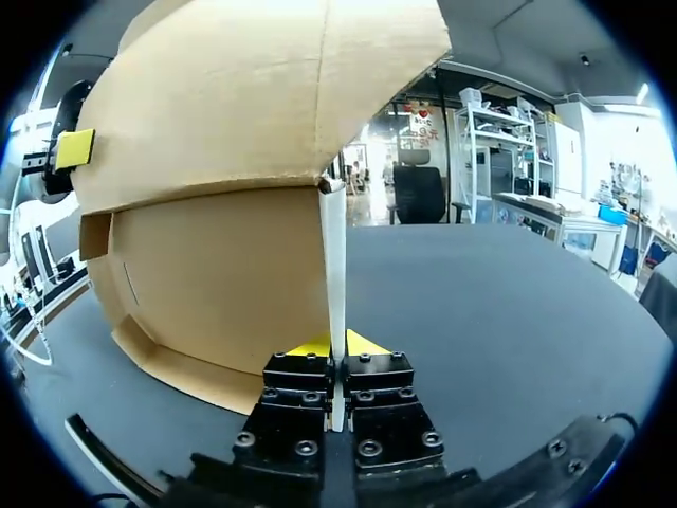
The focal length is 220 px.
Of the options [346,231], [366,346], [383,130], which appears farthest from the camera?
[383,130]

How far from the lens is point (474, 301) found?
22.1cm

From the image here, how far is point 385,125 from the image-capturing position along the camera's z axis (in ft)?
9.503

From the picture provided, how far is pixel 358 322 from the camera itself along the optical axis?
0.216 meters

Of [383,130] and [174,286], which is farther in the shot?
[383,130]

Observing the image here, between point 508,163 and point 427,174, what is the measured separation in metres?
1.455

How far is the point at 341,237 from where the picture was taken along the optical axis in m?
0.073

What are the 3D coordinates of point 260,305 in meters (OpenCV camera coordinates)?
(-0.042, 0.027, 0.111)

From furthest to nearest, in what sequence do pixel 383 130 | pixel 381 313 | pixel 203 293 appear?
pixel 383 130
pixel 381 313
pixel 203 293

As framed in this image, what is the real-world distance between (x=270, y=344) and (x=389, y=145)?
346.6cm

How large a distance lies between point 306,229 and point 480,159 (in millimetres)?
3003

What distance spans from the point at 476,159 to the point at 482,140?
0.287 meters

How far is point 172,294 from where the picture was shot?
119 millimetres

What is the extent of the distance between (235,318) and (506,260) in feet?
1.289

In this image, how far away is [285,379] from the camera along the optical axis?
0.070m

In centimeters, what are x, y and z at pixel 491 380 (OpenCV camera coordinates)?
(11.5, 9.6, 12.1)

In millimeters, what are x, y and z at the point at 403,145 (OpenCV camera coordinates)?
(879, -1519, 2775)

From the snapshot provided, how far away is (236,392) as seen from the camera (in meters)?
0.126

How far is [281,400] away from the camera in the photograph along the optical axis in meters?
0.063

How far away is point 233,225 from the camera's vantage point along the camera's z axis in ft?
0.307

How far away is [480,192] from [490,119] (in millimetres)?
1026

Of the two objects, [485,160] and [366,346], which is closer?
[366,346]

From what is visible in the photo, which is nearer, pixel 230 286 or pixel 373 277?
pixel 230 286
